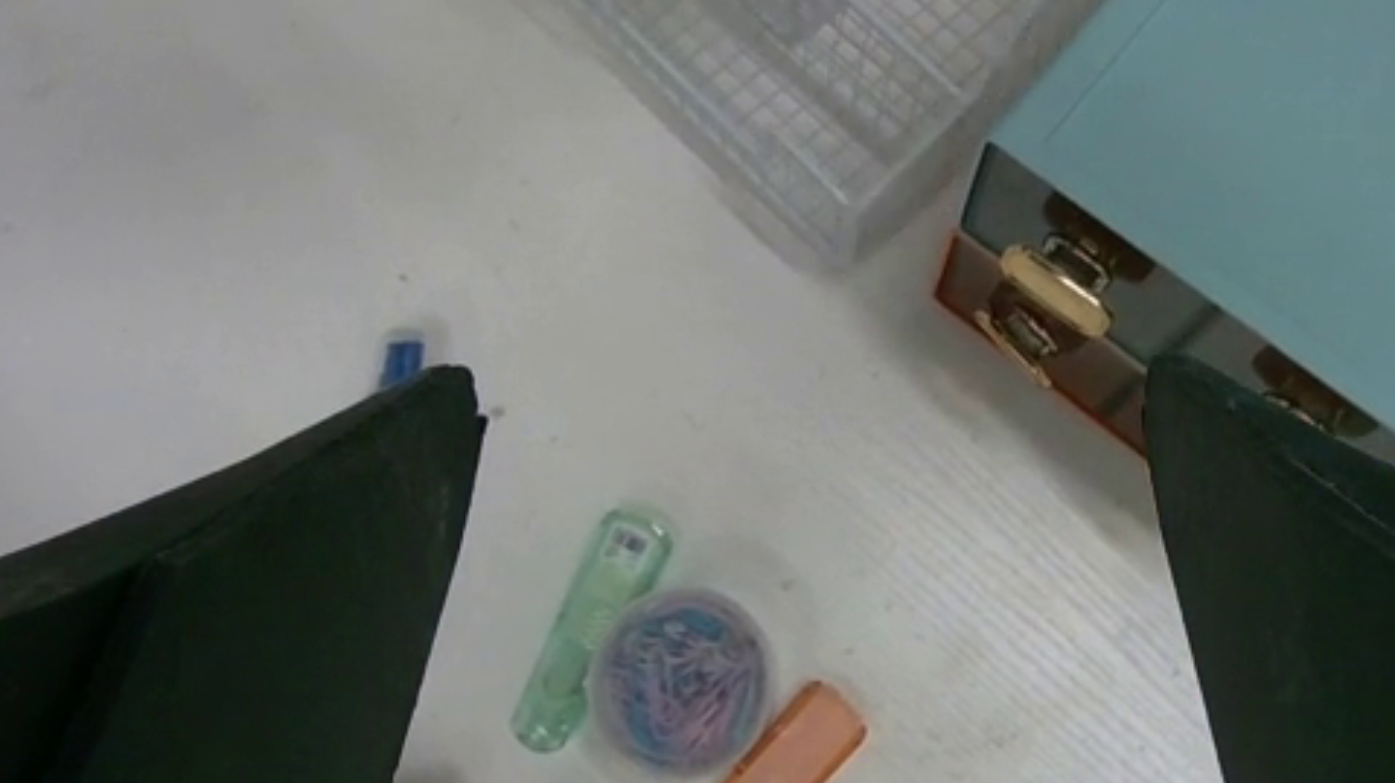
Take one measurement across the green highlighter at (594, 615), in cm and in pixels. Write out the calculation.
True span ≈ 8.8 cm
Endpoints: (529, 745), (647, 511)
Apparent span = √((647 − 529)² + (745 − 511)²) = 262 px
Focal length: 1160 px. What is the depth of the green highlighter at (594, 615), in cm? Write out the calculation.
Distance from the camera = focal length × true span / apparent span = 1160 × 8.8 / 262 = 39.0 cm
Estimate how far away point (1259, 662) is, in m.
0.109
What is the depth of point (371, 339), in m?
0.452
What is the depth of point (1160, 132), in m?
0.339
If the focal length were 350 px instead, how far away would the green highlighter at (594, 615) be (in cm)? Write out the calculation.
Distance from the camera = focal length × true span / apparent span = 350 × 8.8 / 262 = 11.8 cm
